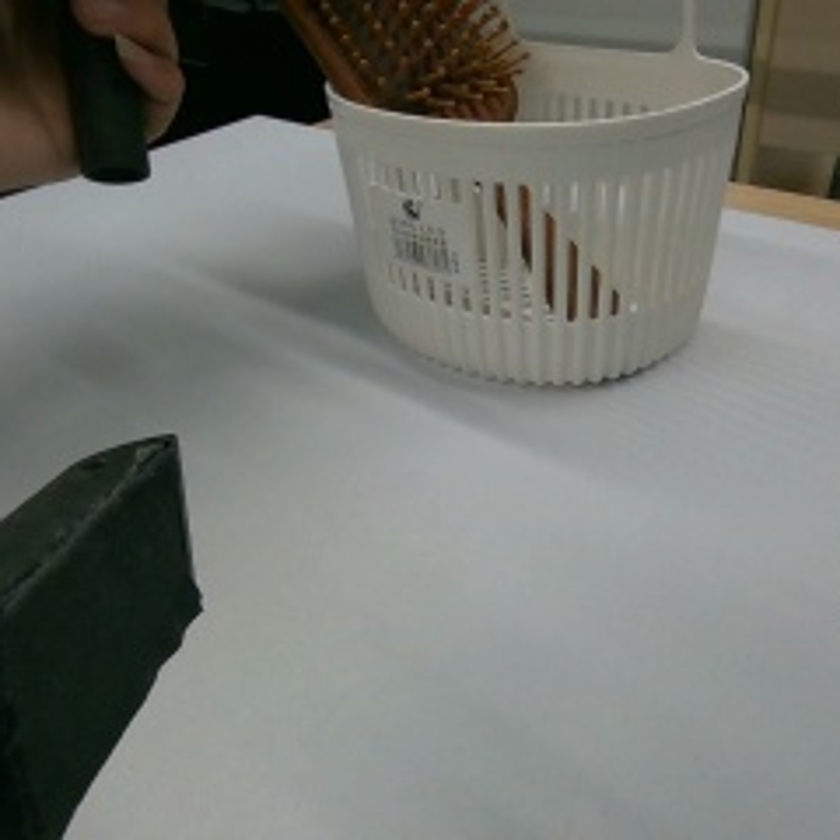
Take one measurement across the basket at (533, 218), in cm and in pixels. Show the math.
Real size: about 14.2 cm
Opposite edges: (361, 262), (729, 172)
Size in the image = sqrt((729 - 361)^2 + (262 - 172)^2) = 379 px
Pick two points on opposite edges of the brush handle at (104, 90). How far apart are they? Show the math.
Real size: about 2.1 cm
Opposite edges: (71, 95), (133, 86)
Size in the image = sqrt((133 - 71)^2 + (95 - 86)^2) = 63 px
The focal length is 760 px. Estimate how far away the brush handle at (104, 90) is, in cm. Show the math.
Distance = focal length * real size / size in the image = 760 * 2.1 / 63 = 25.3 cm
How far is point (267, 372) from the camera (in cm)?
31.8
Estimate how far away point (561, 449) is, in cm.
26.4
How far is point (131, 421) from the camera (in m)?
0.296
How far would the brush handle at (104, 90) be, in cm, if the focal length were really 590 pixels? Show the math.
Distance = focal length * real size / size in the image = 590 * 2.1 / 63 = 19.7 cm
